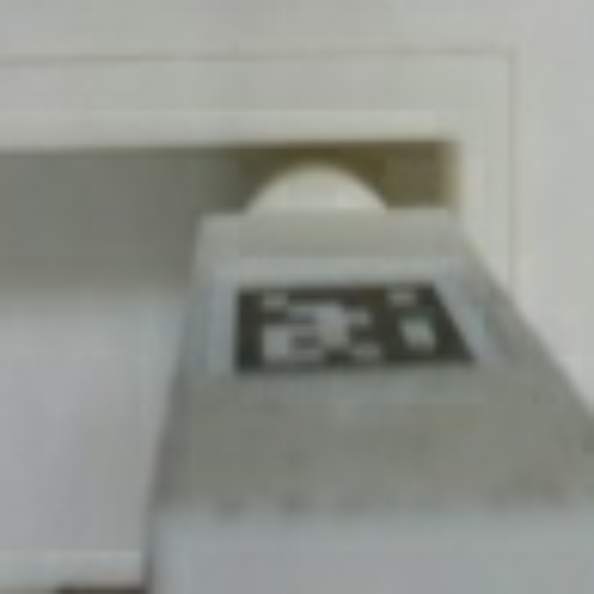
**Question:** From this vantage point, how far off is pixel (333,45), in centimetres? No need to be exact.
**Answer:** about 12 centimetres

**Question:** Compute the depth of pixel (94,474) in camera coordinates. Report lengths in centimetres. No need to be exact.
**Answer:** about 15 centimetres

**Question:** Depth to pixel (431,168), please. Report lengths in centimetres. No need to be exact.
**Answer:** about 13 centimetres

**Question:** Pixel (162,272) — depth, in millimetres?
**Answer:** about 151 millimetres

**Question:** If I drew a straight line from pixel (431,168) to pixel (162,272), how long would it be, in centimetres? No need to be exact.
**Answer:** about 5 centimetres

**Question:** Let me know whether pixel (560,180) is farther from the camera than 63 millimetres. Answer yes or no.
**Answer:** yes

